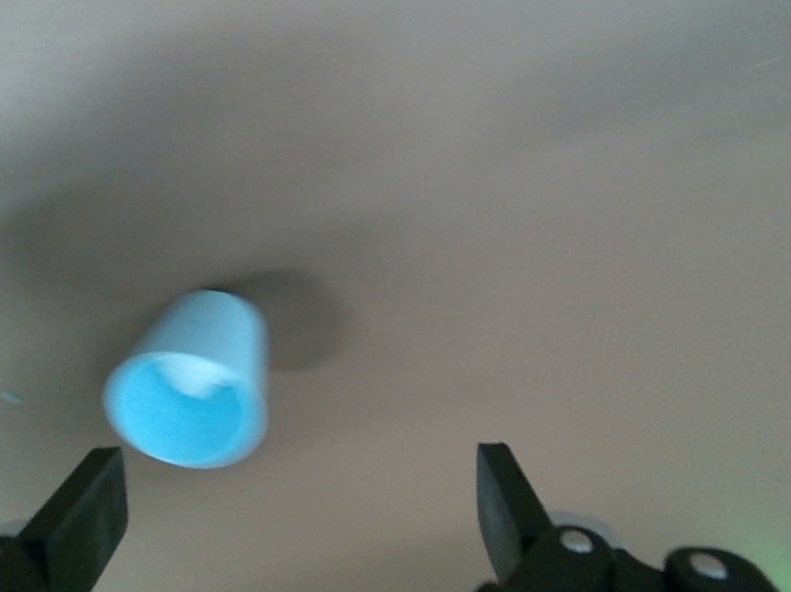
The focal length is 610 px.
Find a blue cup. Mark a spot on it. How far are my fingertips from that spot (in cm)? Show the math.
Where the fingertips would meet: pixel (304, 453), depth ≈ 16.4 cm
Blue cup: pixel (186, 399), depth ≈ 33.7 cm
Ahead = object depth - fingertip depth = 33.7 - 16.4 = 17.3 cm
Right of the fingertips ≈ -7.7 cm
Down from the fingertips ≈ 3.3 cm
Total distance = sqrt(ahead^2 + right^2 + down^2) = sqrt(17.3^2 + (-7.7)^2 + 3.3^2) = 19.2 cm
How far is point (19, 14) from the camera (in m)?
0.307
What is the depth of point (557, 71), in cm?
31.6
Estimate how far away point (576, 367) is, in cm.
39.4
